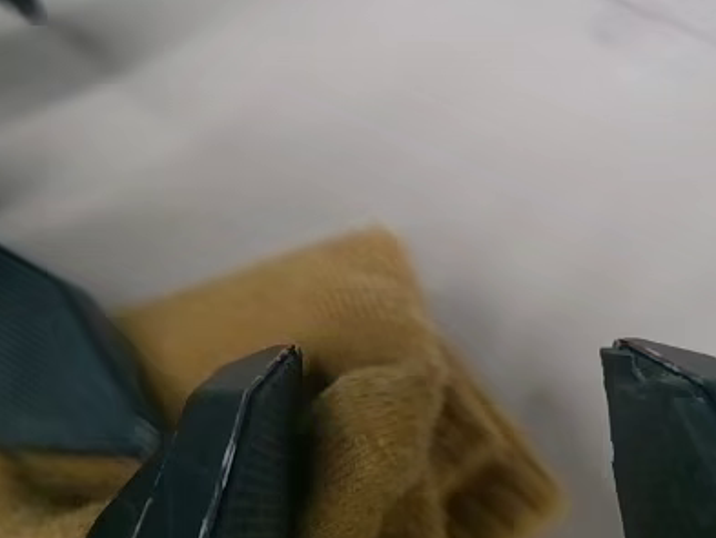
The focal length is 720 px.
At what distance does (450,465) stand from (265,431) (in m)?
0.03

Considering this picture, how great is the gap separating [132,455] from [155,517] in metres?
0.03

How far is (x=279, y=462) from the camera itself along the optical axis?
0.260 feet

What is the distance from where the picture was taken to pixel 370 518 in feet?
0.27

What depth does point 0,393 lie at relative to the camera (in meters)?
0.10

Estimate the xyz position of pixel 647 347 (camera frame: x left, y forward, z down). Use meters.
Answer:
(-0.037, 0.089, 0.010)

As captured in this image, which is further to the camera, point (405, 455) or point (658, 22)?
point (658, 22)

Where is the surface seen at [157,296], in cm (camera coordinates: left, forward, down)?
(3.9, 14.1, 0.5)

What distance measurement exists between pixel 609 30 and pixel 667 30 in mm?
19

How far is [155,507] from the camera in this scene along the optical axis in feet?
0.21

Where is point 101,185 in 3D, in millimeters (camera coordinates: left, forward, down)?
(59, 167, -19)

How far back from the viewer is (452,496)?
96 mm

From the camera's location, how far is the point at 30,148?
0.569 ft

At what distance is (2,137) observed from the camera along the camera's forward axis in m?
0.18

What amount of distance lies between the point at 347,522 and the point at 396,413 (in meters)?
0.01

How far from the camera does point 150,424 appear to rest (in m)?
0.10

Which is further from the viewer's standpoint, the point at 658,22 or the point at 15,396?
the point at 658,22

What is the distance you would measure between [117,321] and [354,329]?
0.05 meters

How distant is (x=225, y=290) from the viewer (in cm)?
12.6

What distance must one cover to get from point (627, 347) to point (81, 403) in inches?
2.93
